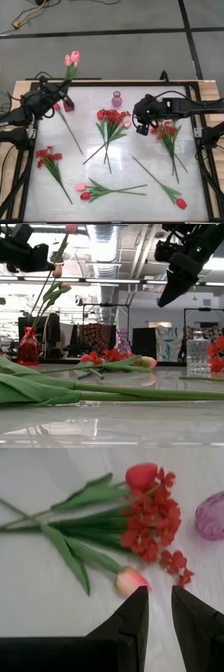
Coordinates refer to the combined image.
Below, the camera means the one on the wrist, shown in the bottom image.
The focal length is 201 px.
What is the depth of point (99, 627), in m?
0.062
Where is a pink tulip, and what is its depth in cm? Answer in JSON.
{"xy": [130, 580], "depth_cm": 22.8}
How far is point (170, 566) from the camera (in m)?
0.267
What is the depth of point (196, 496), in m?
0.315
